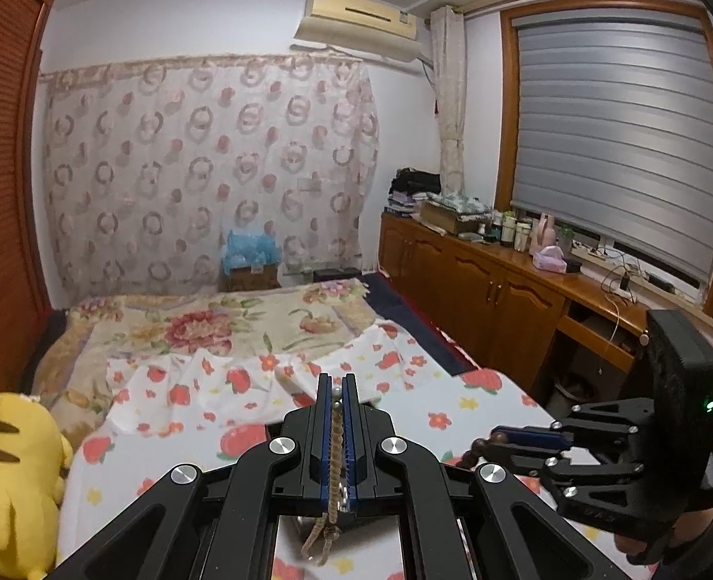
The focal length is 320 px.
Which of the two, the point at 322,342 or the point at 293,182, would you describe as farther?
the point at 293,182

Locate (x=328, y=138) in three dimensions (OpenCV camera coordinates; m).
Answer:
(-0.177, -1.027, 1.965)

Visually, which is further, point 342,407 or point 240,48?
point 240,48

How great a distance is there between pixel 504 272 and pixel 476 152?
101.4 cm

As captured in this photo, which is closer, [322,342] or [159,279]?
[322,342]

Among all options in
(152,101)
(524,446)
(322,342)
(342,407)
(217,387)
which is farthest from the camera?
(152,101)

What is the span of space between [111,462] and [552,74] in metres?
2.390

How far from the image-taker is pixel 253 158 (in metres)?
1.835

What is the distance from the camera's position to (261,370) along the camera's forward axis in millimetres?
852

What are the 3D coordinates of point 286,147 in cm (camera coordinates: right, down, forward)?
(-44.7, -94.1, 189.1)

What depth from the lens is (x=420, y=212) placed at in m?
2.000

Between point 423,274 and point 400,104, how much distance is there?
130.3 cm

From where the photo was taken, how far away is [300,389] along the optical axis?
29.75 inches

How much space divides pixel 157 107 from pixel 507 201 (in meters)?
2.290

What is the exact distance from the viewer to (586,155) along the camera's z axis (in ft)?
4.237

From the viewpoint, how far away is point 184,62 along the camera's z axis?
136.5 cm

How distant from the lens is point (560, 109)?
4.430ft

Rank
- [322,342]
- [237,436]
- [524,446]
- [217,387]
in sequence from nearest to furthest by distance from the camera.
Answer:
[524,446]
[237,436]
[217,387]
[322,342]

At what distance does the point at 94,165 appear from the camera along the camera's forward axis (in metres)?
1.332

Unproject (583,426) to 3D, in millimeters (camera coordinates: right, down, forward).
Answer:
(159, 90, 162)

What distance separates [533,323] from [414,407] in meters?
1.131

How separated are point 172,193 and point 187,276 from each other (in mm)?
566

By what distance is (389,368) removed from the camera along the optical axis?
34.78 inches
